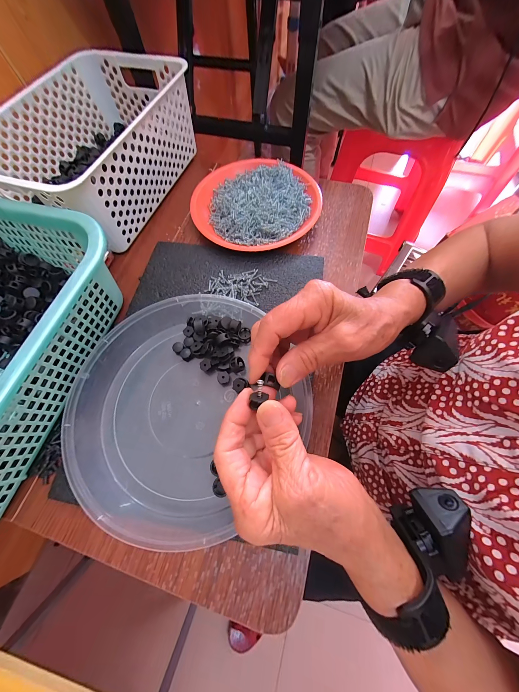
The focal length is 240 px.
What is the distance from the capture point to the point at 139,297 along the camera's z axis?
32.2cm

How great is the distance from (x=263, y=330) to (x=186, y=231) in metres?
0.29

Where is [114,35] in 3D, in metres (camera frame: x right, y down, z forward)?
(-0.266, -0.572, 0.439)

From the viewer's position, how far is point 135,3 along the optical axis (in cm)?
65.6

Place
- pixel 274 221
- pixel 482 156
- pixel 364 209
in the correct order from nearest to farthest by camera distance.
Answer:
pixel 274 221 < pixel 364 209 < pixel 482 156

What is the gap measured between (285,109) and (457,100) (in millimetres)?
355

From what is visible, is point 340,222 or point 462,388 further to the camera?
point 340,222

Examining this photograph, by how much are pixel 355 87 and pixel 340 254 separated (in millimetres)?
444

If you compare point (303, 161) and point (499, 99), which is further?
point (303, 161)

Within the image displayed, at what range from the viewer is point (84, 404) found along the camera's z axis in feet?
0.82

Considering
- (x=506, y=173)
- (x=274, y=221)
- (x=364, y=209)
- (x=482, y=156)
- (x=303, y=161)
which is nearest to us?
(x=274, y=221)

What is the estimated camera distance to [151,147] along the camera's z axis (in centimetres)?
33.2

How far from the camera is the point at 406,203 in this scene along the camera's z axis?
3.510 ft

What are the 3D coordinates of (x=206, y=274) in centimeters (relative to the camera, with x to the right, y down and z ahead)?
(-7.4, -10.0, 33.5)

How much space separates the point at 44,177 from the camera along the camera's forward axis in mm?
378

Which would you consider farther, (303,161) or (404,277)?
(303,161)

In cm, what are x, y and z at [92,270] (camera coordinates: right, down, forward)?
(-16.9, -7.7, 24.2)

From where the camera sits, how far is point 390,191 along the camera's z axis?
1.01m

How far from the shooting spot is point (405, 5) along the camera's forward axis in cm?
52.7

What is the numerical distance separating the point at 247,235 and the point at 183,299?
134 mm

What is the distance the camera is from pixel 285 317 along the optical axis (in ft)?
0.54

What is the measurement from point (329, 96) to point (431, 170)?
33.9 cm

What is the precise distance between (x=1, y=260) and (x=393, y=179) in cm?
122.1
